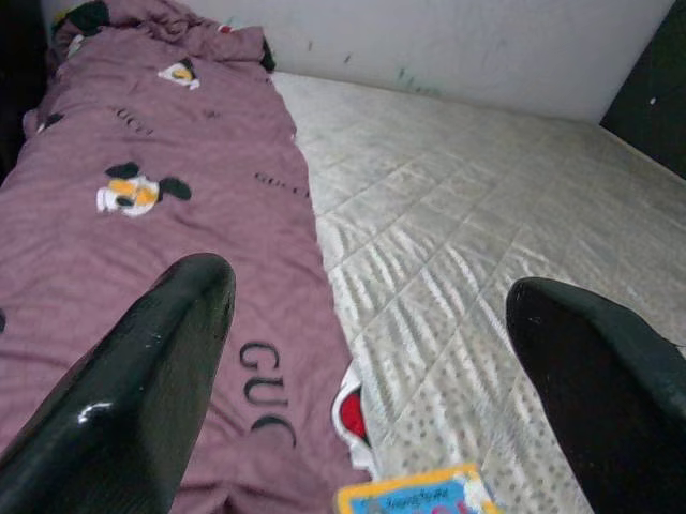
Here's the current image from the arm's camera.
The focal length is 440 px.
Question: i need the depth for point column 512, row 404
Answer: Approx. 506 millimeters

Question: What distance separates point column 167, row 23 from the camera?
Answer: Approx. 1060 millimeters

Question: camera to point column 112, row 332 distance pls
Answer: Approx. 68 millimeters

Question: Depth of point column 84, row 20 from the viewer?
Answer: Approx. 1011 millimeters

